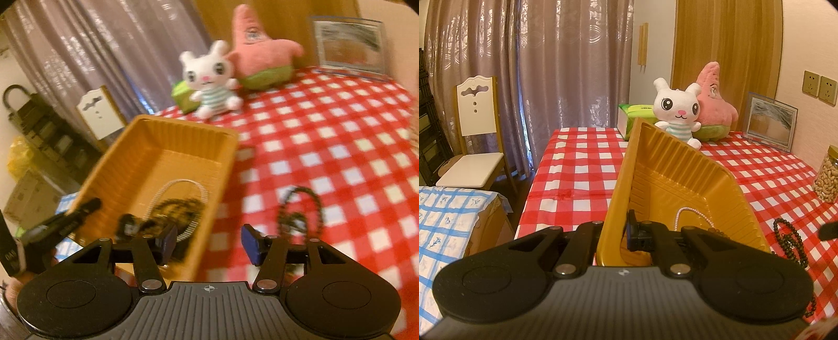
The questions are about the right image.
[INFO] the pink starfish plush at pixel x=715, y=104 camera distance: 0.497 m
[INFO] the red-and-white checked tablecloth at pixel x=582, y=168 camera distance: 0.399 m
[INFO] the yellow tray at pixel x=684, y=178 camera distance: 0.332 m
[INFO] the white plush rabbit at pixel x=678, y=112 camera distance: 0.441 m
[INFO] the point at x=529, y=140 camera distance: 1.439 m
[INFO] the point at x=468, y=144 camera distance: 1.291 m
